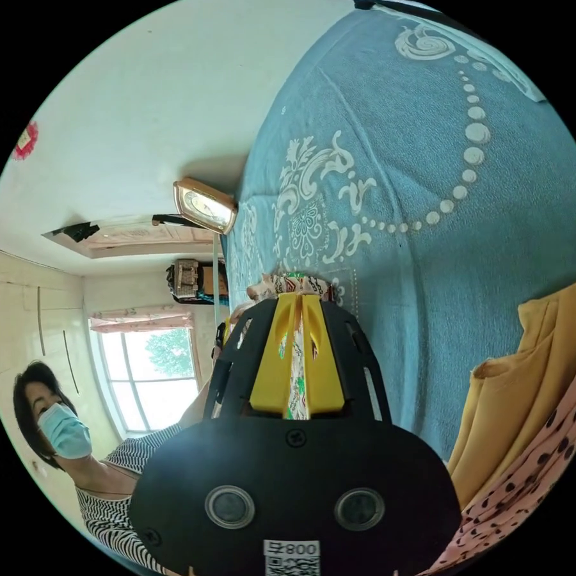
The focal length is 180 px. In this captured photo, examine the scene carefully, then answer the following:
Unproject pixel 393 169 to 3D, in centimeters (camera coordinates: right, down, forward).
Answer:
(10.5, -12.3, 14.0)

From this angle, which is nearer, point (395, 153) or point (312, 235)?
point (395, 153)

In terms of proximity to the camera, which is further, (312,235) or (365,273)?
(312,235)

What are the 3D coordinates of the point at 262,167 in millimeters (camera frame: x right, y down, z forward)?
(-91, -406, 528)

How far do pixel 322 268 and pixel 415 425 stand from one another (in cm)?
23.3

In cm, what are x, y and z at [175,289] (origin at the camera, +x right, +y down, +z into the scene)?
(-168.8, 0.5, 240.5)

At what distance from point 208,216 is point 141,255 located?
1742 mm

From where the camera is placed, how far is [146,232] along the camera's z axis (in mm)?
1578

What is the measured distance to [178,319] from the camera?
309.7cm

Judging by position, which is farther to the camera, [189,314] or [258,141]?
[189,314]

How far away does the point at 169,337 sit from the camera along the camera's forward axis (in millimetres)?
3193

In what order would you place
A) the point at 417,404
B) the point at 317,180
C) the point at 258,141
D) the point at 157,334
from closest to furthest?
the point at 417,404, the point at 317,180, the point at 258,141, the point at 157,334

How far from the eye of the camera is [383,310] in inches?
6.48

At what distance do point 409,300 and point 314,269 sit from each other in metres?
0.17

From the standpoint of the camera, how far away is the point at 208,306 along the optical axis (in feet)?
11.18

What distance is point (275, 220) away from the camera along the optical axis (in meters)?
0.44

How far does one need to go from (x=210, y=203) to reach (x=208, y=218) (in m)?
0.22

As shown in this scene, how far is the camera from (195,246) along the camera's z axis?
228.4 centimetres

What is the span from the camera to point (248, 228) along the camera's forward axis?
2.367 ft

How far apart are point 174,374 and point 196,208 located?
374.3 centimetres

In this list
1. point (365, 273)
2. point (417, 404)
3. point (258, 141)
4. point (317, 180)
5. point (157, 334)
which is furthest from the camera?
point (157, 334)

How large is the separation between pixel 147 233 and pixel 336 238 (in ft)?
7.16

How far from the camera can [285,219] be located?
38.3 cm
